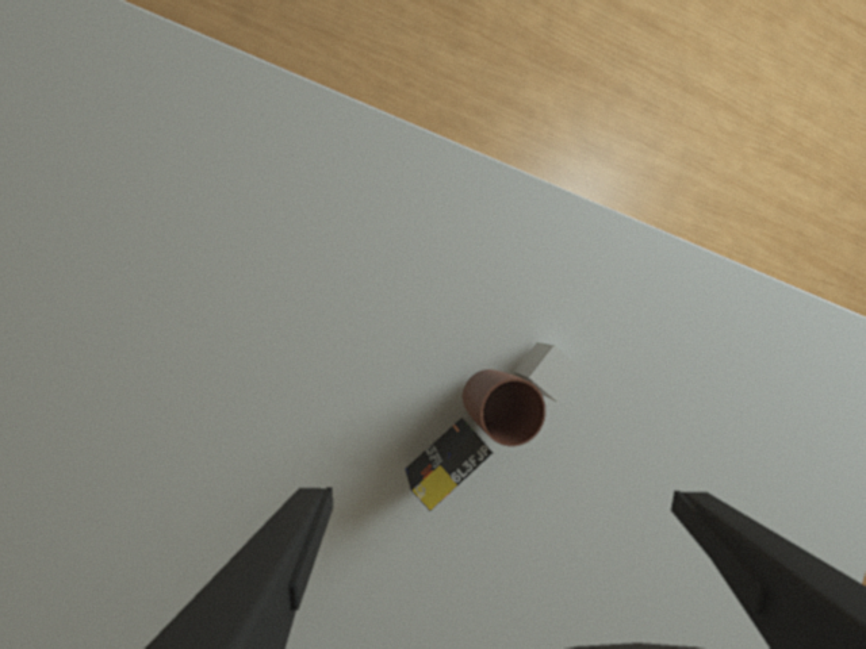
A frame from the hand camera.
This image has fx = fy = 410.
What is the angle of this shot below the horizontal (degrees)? Approx. 80°.
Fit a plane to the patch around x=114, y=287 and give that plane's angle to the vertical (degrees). Approx. 90°.
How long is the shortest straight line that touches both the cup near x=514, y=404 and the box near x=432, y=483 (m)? Approx. 0.004 metres.
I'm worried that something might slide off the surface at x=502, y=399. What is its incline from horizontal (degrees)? Approx. 0°.
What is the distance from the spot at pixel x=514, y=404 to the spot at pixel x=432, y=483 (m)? Approx. 0.095 metres.
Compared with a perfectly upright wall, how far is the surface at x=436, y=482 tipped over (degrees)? Approx. 90°.
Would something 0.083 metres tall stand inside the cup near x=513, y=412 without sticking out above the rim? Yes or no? No.
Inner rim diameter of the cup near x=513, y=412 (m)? Approx. 0.045 metres.
